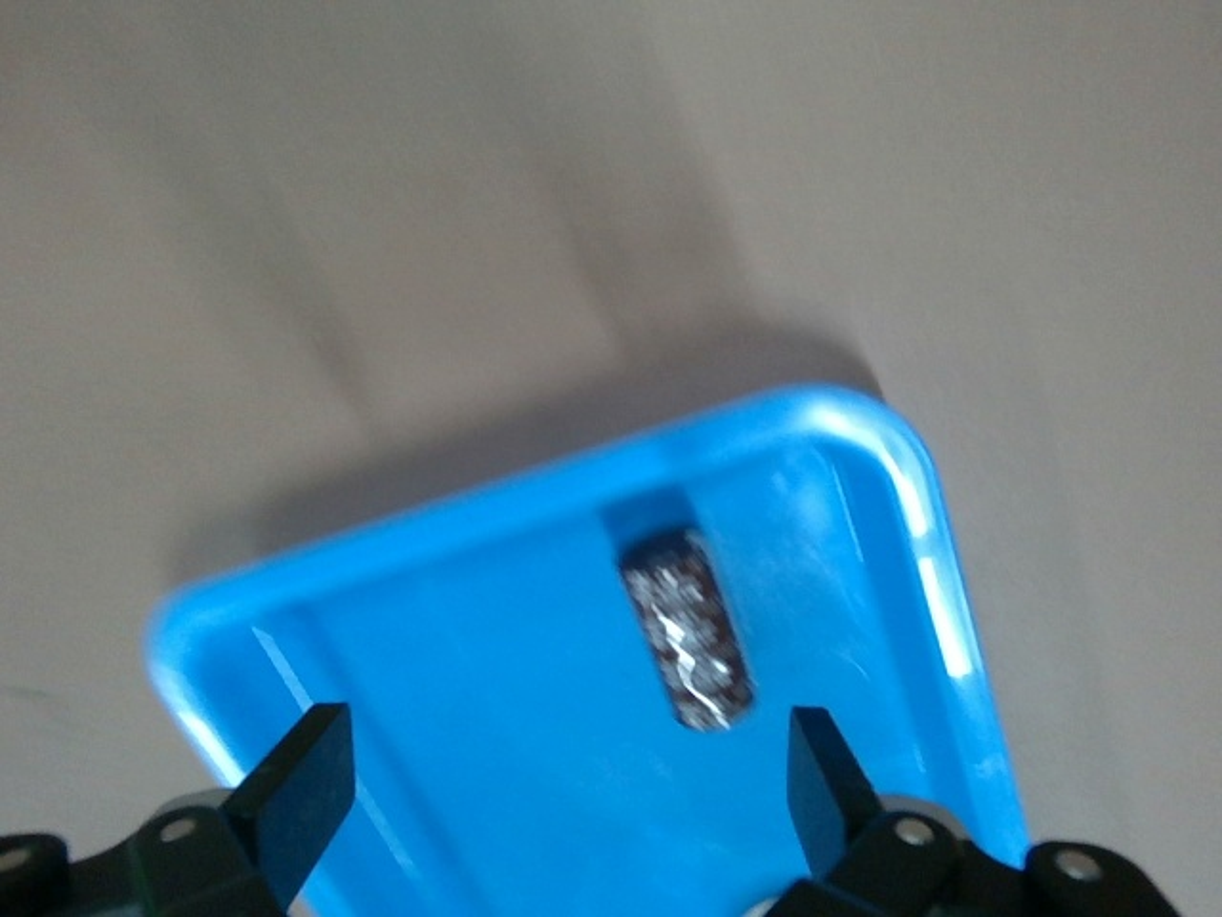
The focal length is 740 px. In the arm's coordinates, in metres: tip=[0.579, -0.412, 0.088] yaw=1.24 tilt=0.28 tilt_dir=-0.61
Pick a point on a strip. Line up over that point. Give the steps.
Strip: pixel (686, 637)
Where the gripper would land: (606, 557)
Gap right in the image ≈ 0.026 m
Gap up in the image ≈ -0.012 m
Image right, in the arm's axes = (cos(yaw), sin(yaw)) = (cos(1.24), sin(1.24)) = (0.325, 0.946)
Image up, in the arm's axes = (-sin(yaw), cos(yaw)) = (-0.946, 0.325)
Move = gap right × image right + gap up × image up = 0.026 × (0.325, 0.946) + (-0.012) × (-0.946, 0.325) = (0.020, 0.021) m
New position = tip + move = (0.579, -0.412) + (0.020, 0.021) = (0.599, -0.391) m
Distance to move = √(0.020² + 0.021²) = 0.029 m
Lined up before the move (within 0.02 m)? 0.029 ≥ 0.02, so no
